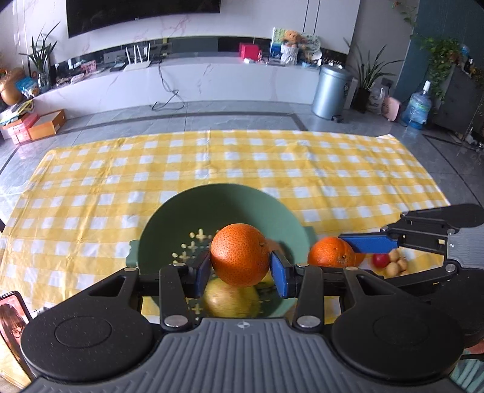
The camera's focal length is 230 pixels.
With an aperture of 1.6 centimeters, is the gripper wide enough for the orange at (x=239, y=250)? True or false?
False
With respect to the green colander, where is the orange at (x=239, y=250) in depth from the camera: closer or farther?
Closer
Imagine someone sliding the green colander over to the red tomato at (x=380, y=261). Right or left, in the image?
Right
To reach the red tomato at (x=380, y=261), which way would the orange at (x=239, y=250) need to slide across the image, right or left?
Right
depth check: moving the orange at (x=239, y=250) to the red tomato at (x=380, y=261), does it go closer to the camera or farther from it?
Farther
